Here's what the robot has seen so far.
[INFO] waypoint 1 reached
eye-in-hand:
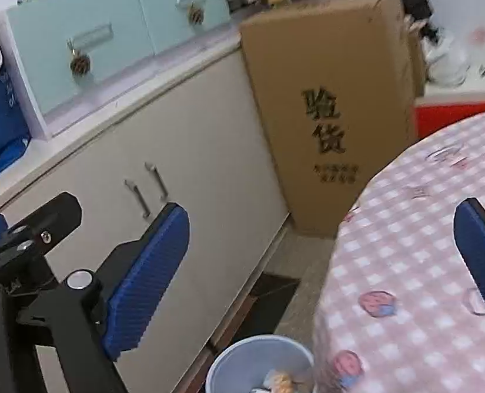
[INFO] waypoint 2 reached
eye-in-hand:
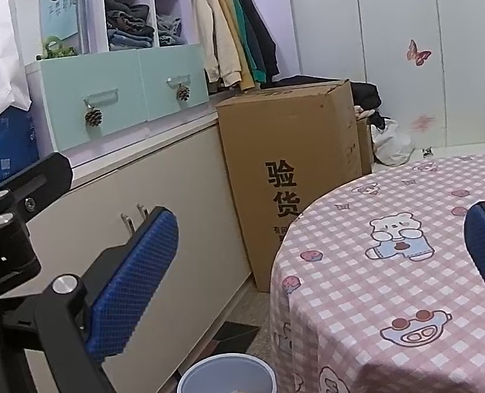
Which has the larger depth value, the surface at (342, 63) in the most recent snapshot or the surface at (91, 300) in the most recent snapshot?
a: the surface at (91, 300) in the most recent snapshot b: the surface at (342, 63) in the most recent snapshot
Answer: b: the surface at (342, 63) in the most recent snapshot
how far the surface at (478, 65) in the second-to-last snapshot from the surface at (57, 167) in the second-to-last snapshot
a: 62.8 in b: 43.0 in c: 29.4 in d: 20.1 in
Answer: a: 62.8 in
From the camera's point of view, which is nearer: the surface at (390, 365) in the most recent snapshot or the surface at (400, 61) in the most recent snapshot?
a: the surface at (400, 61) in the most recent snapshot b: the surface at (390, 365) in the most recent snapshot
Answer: b: the surface at (390, 365) in the most recent snapshot
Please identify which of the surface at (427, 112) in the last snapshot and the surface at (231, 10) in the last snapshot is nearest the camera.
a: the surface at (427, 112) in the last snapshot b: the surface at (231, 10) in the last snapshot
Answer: b: the surface at (231, 10) in the last snapshot
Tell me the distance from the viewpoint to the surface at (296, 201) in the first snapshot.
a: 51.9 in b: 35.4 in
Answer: a: 51.9 in
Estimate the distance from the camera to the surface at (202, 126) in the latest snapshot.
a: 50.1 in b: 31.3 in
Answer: a: 50.1 in
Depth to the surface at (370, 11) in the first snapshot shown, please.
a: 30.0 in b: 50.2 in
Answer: a: 30.0 in
